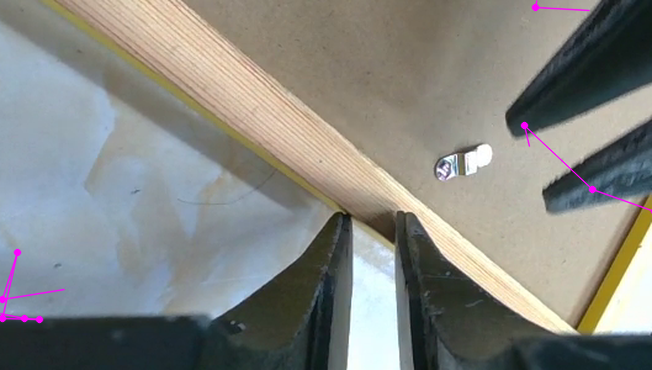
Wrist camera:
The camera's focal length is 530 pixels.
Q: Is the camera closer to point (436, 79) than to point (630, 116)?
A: yes
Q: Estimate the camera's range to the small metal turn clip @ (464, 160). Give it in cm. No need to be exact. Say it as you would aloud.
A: seventeen centimetres
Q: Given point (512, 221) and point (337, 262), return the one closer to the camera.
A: point (337, 262)
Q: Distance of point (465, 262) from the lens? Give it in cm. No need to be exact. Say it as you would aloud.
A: seventeen centimetres
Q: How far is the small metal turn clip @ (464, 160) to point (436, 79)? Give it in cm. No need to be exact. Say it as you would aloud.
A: three centimetres
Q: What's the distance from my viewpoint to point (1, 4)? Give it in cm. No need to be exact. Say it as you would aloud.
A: eleven centimetres
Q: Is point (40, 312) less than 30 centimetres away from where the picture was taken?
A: yes
